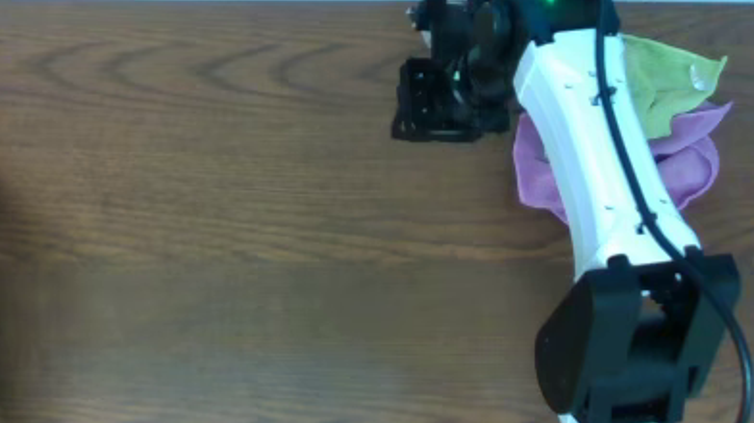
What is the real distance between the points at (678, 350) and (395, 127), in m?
0.381
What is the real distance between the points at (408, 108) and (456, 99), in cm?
4.3
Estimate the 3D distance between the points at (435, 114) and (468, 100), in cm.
4.1
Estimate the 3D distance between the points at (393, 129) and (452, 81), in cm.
12.7
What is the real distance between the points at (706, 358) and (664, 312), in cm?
5.0
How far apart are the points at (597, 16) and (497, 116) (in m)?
0.197
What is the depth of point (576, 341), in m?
0.553
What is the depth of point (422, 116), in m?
0.769
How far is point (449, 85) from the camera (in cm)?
74.9
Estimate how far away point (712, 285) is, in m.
0.522
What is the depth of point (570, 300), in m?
0.553
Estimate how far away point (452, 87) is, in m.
0.745
